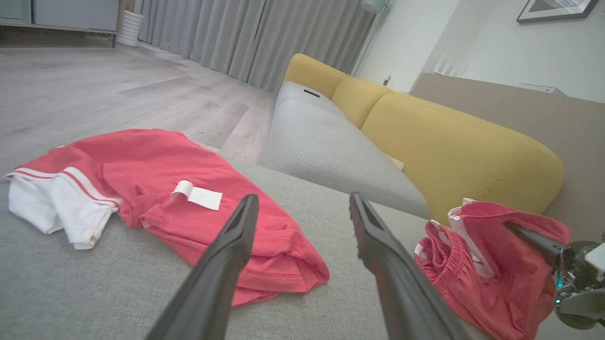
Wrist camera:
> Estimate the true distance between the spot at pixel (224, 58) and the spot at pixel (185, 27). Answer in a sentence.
The actual distance between the spot at pixel (224, 58) and the spot at pixel (185, 27) is close to 0.63 m.
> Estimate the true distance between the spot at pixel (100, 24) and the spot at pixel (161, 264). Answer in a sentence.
The actual distance between the spot at pixel (100, 24) and the spot at pixel (161, 264) is close to 2.86 m.
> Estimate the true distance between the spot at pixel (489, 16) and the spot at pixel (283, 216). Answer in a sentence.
The actual distance between the spot at pixel (489, 16) and the spot at pixel (283, 216) is close to 2.35 m.
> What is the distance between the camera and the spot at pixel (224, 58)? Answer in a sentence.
The spot at pixel (224, 58) has a depth from the camera of 3.44 m.
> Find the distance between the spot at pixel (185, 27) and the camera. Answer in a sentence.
Along the camera's viewing axis, the spot at pixel (185, 27) is 3.22 m out.
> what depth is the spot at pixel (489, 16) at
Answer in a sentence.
The spot at pixel (489, 16) appears at a camera distance of 1.71 m.
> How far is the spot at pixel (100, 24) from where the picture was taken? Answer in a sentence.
In this image, the depth of the spot at pixel (100, 24) is roughly 2.03 m.
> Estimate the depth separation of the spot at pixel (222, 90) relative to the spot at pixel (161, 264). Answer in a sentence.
Relative to the camera, the spot at pixel (222, 90) is deeper than the spot at pixel (161, 264) by 2.30 m.
